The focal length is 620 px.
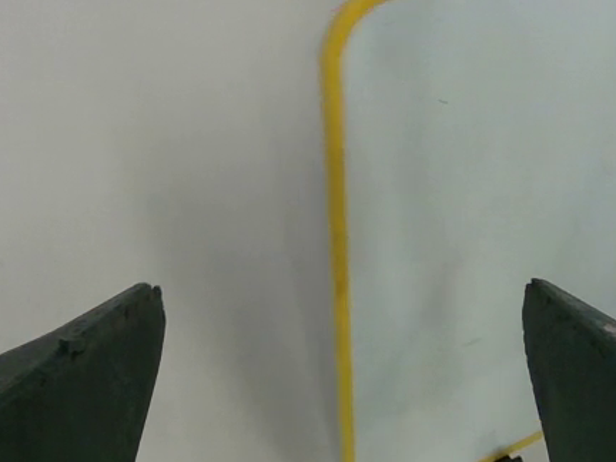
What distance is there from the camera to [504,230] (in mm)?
258

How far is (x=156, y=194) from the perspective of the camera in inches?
16.21

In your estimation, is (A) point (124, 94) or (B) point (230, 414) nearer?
(B) point (230, 414)

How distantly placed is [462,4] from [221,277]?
250mm

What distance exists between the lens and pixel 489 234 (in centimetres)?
25.6

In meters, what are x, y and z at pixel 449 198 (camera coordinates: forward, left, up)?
(0.236, -0.055, 0.012)

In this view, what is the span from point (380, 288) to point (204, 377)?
6.66 inches

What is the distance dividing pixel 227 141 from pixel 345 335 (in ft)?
0.732

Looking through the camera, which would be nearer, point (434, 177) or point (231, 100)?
point (434, 177)

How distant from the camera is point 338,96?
194mm

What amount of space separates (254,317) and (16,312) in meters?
0.138

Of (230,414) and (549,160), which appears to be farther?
(230,414)

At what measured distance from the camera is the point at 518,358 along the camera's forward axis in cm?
31.4

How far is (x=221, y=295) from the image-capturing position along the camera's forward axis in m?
0.394

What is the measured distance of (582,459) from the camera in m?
0.108

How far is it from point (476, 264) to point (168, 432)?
206 mm

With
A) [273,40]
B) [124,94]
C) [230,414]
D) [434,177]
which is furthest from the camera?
[273,40]

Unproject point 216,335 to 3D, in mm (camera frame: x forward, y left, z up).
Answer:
(384, 56, -64)

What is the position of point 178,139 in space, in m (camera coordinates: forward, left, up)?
(0.430, 0.088, 0.063)

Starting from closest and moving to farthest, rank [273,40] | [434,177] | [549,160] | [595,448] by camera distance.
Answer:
[595,448]
[434,177]
[549,160]
[273,40]

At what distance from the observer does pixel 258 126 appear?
444 millimetres

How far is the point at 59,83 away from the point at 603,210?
355mm

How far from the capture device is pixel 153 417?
0.360 metres
